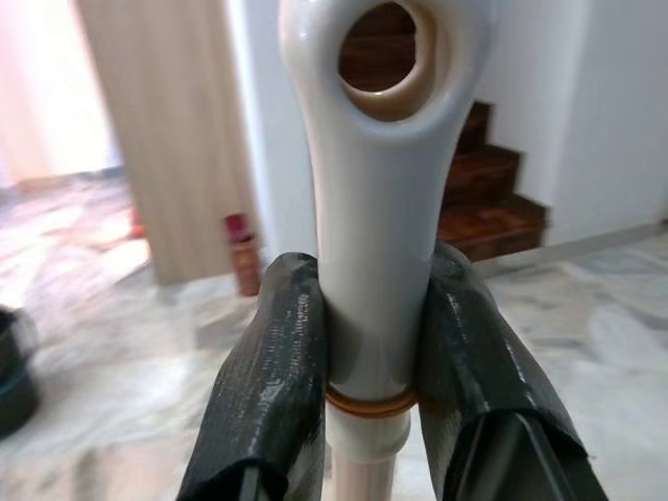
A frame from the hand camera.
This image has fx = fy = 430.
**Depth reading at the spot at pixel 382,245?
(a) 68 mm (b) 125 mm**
a

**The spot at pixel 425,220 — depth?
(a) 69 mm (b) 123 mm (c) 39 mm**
a

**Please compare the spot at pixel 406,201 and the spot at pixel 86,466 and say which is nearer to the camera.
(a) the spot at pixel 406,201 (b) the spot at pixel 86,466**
a

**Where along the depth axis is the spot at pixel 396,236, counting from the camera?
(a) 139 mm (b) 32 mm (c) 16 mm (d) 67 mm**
d

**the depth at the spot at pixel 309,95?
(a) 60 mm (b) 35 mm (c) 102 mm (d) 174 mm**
a

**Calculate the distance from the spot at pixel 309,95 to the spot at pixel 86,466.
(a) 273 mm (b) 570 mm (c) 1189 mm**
c

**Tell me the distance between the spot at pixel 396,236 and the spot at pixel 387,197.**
7 mm.

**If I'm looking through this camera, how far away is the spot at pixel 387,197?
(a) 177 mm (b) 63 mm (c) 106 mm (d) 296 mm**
b

